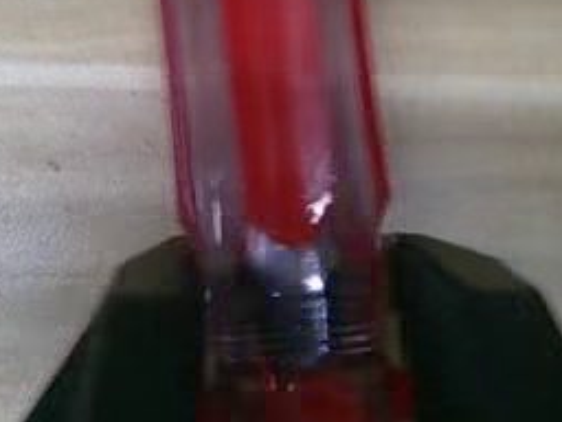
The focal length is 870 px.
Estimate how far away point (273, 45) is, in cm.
9.2
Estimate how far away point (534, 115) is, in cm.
11.1
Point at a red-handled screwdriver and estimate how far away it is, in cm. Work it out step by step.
Location: (262, 47)
Endpoints: (177, 196), (385, 177)
Apparent span = sqrt((385 - 177)^2 + (196 - 177)^2) = 209 px
Physical span ≈ 2.3 cm
Depth = focal length * physical span / apparent span = 870 * 2.3 / 209 = 9.6 cm
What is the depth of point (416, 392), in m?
0.090
